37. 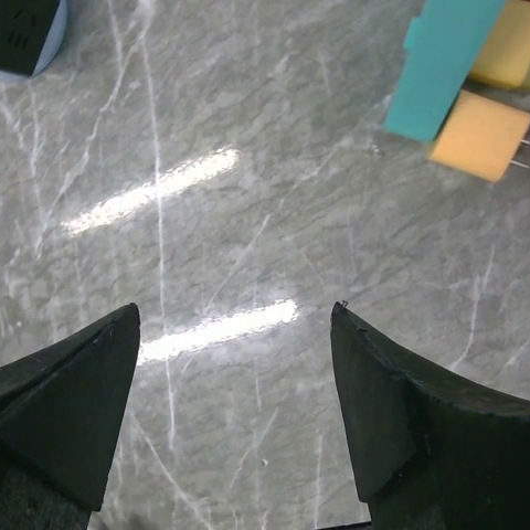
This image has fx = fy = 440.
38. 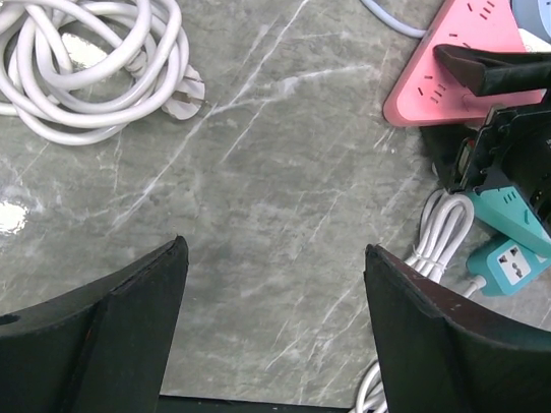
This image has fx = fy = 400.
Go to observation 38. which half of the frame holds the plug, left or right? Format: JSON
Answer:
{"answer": "right"}
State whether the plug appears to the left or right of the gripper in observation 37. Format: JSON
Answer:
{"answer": "right"}
